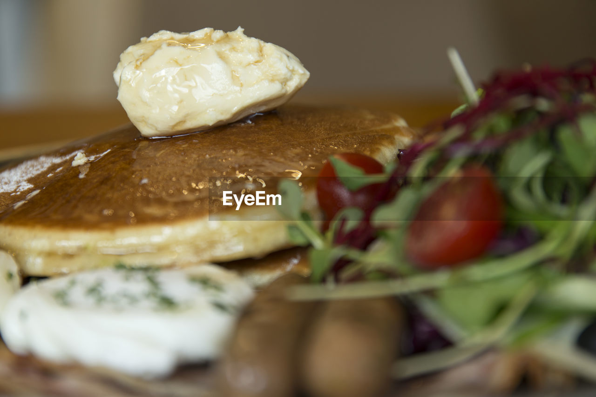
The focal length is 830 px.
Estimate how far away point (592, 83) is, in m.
0.21
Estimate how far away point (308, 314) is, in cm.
17.8
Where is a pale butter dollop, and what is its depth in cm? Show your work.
Position in the image: (203, 79)
Endpoints: (119, 88), (307, 70)
Span in the image = √((307 − 119)² + (88 − 70)²) = 189 px
Physical span ≈ 5.7 cm
Depth = focal length × physical span ÷ span in the image = 830 × 5.7 ÷ 189 = 25.0 cm
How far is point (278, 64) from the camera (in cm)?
25.6
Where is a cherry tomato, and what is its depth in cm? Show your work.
Position in the image: (456, 221)
Endpoints: (416, 262), (493, 180)
Span in the image = √((493 − 416)² + (262 − 180)²) = 112 px
Physical span ≈ 2.4 cm
Depth = focal length × physical span ÷ span in the image = 830 × 2.4 ÷ 112 = 17.8 cm
